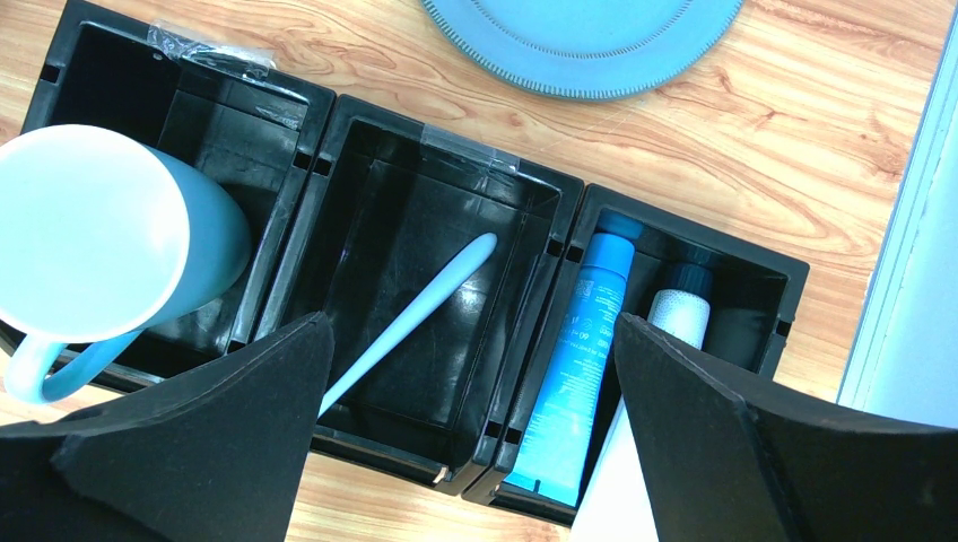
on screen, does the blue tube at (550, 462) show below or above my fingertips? below
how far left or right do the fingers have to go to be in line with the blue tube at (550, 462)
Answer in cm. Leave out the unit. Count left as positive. -4.7
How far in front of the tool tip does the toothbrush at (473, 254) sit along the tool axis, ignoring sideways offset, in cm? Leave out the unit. 10.6
